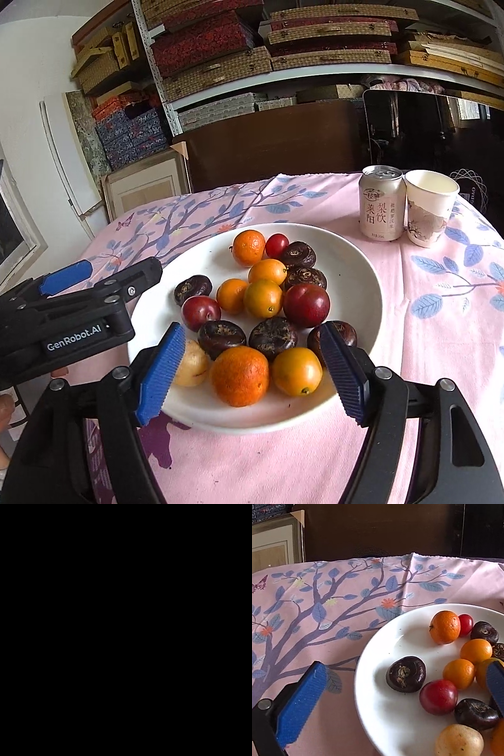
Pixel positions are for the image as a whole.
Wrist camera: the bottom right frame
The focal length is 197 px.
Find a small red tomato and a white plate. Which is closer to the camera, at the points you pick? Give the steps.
Small red tomato: at (465, 624), depth ~ 27.0 cm
White plate: at (395, 724), depth ~ 17.6 cm
Compare the depths: 17.6 < 27.0
Closer: white plate
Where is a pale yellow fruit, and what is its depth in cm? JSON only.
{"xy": [459, 744], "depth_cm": 12.7}
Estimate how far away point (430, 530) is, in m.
0.998
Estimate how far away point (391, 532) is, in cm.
99.5
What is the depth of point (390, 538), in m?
1.013
